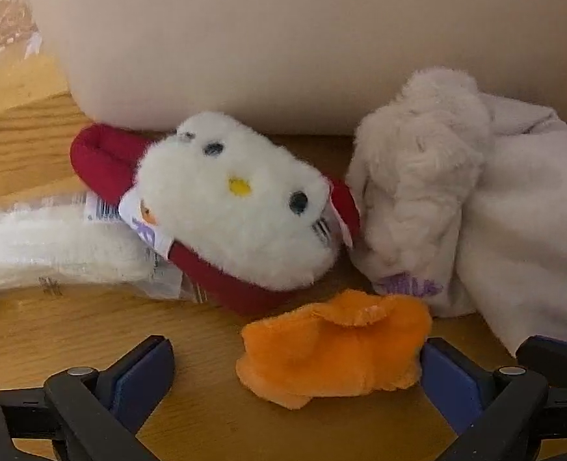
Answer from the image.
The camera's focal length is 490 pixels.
Input: When you look at this photo, can you tell me which of the two, the point at (342, 144) or the point at (93, 389), is positioned farther away from the camera that took it?
Output: the point at (342, 144)
Input: quick q: the point at (90, 452) farther from cam than the point at (432, 21)? True or false?
Output: false
Input: Estimate how far the point at (365, 35) lies from the point at (90, 452) in the physical scene. Measure in meters.
Output: around 0.126 metres
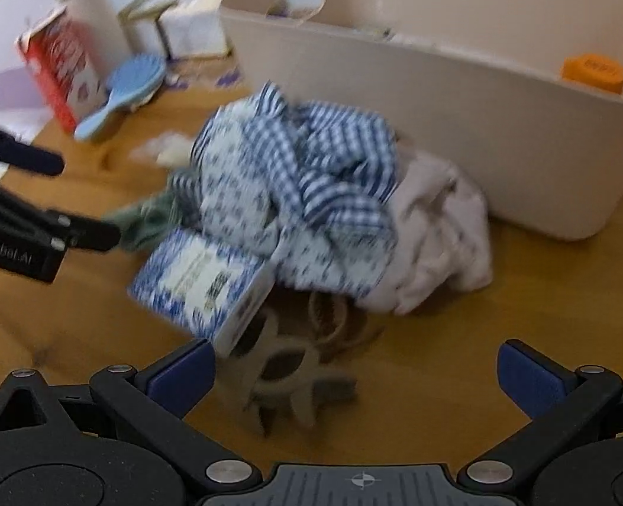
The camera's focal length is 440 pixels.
Input: When you look at this photo, can you tell me which of the two, the point at (245, 447) or the point at (76, 121), is positioned farther away from the camera that took it?
Output: the point at (76, 121)
Input: quick q: the point at (255, 71) farther from cam than the point at (43, 242)? True or false?
Output: true
Input: Estimate how far the point at (145, 326) lies from the point at (76, 121) in the physical scene. Measure in meters.
Output: around 0.266 metres
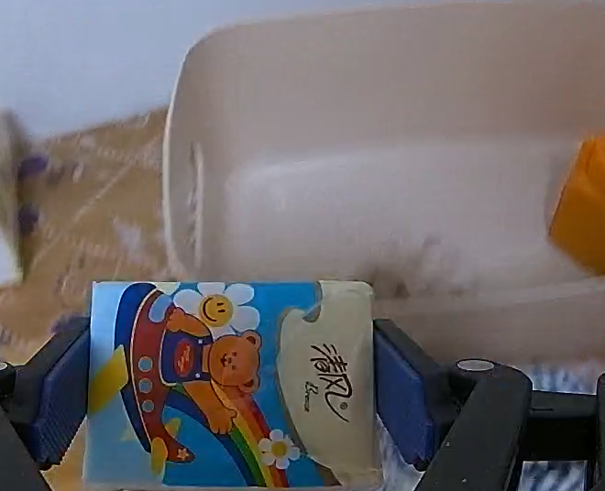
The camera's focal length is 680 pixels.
Input: When you look at this photo, can you tell me which of the two, the point at (317, 160) or the point at (516, 420), is positioned farther away from the camera that took it?
Output: the point at (317, 160)
Input: quick q: the point at (291, 410) farther from cam than the point at (225, 201)? True or false?
Output: false
Input: Estimate how far the point at (225, 201) lies from the point at (452, 323) in the physical scene. Measure in meters.
Output: around 0.198 metres
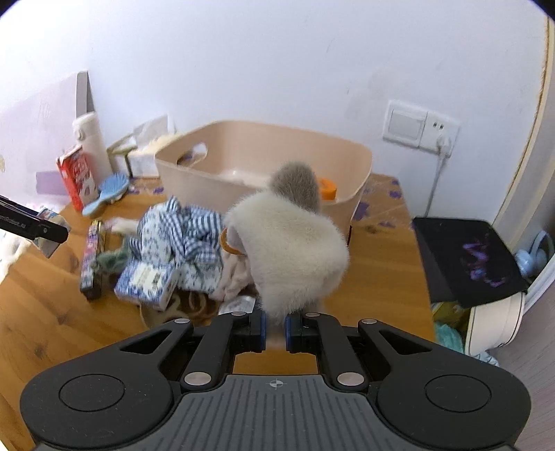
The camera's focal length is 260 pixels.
Input: When you look at this photo, can you tell me which of the two, the point at (456, 279) or the point at (88, 95), is positioned farther away from the camera that took it?
Output: the point at (88, 95)
Input: quick q: the point at (436, 165) farther from cam than the point at (384, 357)? True or false?
Output: true
Input: Estimate how far the point at (88, 95) lies from the point at (478, 349) in the physical scene. Measure in meters.
Output: around 1.111 metres
